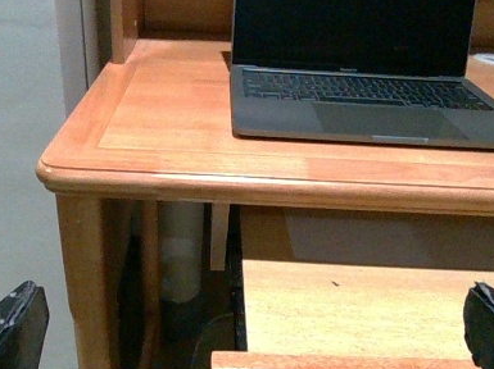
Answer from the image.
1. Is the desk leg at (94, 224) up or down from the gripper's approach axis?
down
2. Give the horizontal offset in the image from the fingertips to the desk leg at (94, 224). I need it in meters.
0.109 meters left
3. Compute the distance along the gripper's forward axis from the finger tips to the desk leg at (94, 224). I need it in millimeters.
289 millimeters
